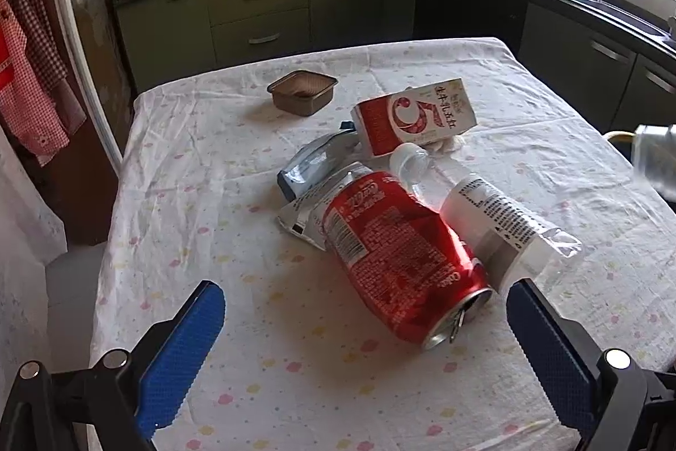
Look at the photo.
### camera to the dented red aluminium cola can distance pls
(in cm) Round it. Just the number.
20

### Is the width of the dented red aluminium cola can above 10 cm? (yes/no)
no

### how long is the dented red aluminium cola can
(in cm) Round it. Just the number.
11

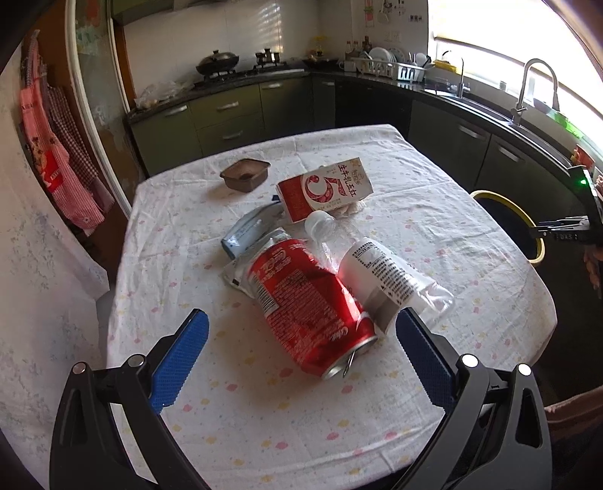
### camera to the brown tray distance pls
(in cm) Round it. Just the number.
37

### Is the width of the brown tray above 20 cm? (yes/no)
no

